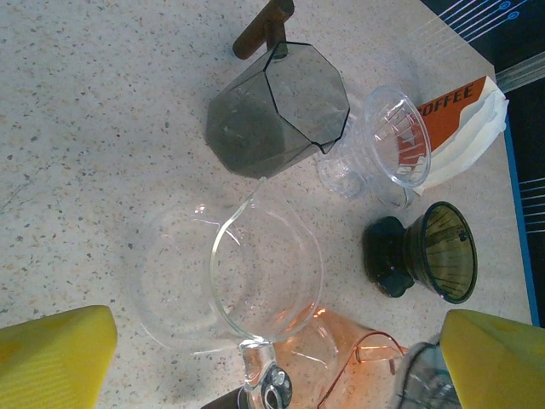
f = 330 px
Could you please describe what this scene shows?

Several pieces of coffee-making glassware, including pots and cone-shaped drippers, sit on a pale speckled surface. An orange and white packet lies near the right side, and yellow gripper fingers show at the lower corners.

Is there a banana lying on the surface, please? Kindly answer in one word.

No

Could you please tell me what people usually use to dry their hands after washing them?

A towel

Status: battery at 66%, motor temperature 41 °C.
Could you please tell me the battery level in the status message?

The battery level is 66%.

I want to know how far the surface at 213,147 is from the orange filter packet at 447,107. Measure in centimeters.

I get 33.4cm.

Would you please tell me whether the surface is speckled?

Yes, it's speckled.

